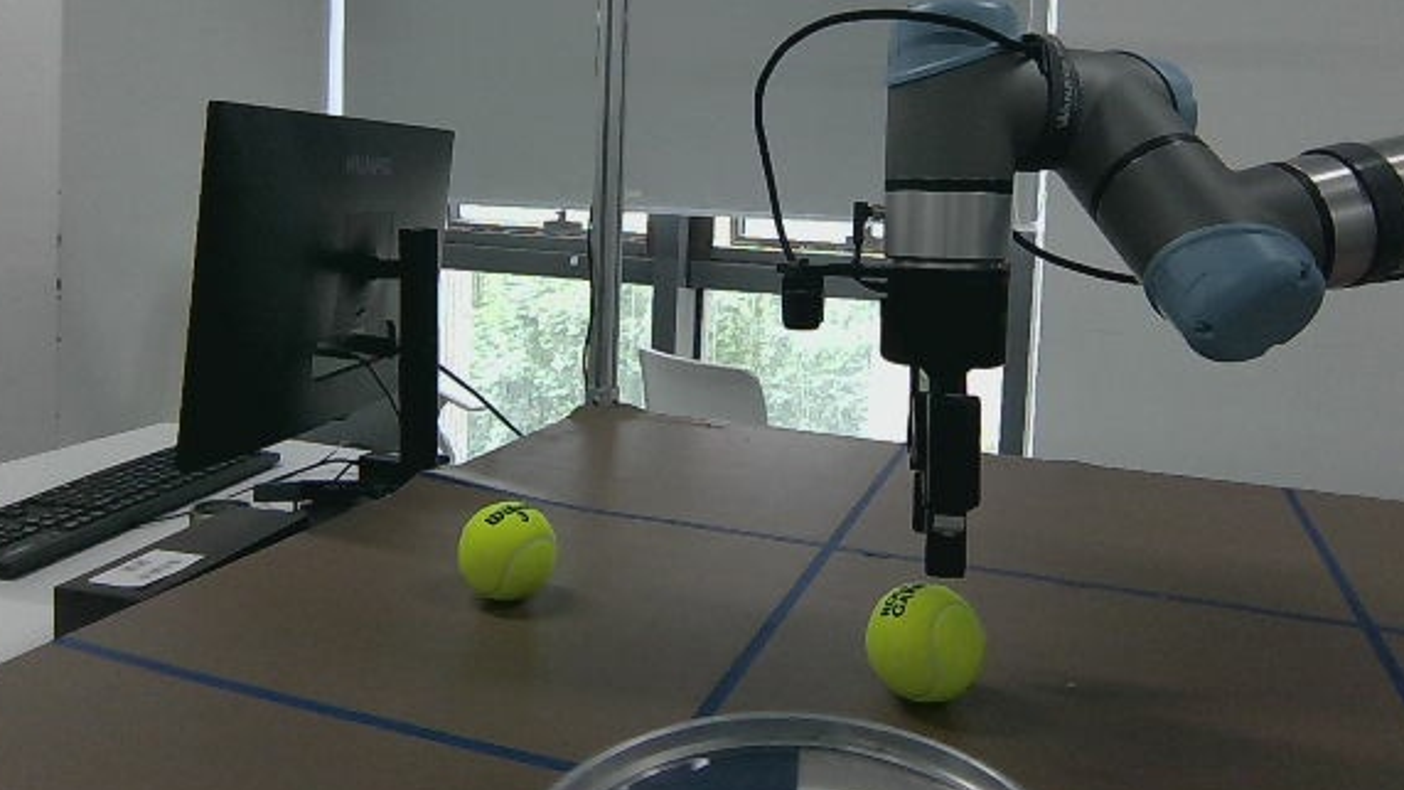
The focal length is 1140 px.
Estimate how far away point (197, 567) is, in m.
0.920
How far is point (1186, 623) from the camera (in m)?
0.816
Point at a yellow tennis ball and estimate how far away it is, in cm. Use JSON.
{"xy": [925, 628], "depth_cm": 65.1}
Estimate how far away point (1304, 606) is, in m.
0.860
